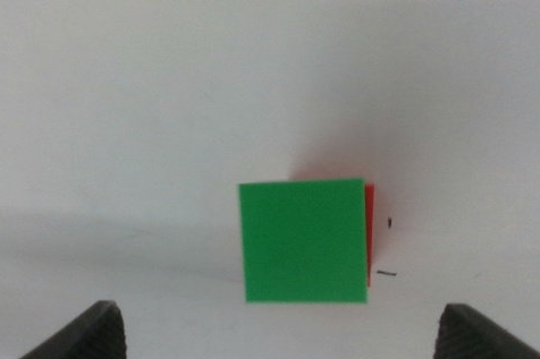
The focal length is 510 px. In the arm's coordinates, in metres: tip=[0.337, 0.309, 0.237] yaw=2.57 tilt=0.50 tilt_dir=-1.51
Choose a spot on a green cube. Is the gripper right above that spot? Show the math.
Green cube: pixel (304, 242)
Going straight down, the gripper lands at: (342, 287)
Offset right in the image ≈ -0.016 m
Offset up in the image ≈ 0.019 m
Image right, in the arm's axes = (cos(yaw), sin(yaw)) = (cos(2.57), sin(2.57)) = (-0.841, 0.541)
Image up, in the arm's axes = (-sin(yaw), cos(yaw)) = (-0.541, -0.841)
Move = offset right * image right + offset up * image up = -0.016 * (-0.841, 0.541) + 0.019 * (-0.541, -0.841) = (0.003, -0.025) m
New position = tip + move = (0.337, 0.309) + (0.003, -0.025) = (0.340, 0.284) m
Distance to move = sqrt(0.003^2 + (-0.025)^2) = 0.025 m
Lined up (within 0.02 m)? 0.025 >= 0.02, so no
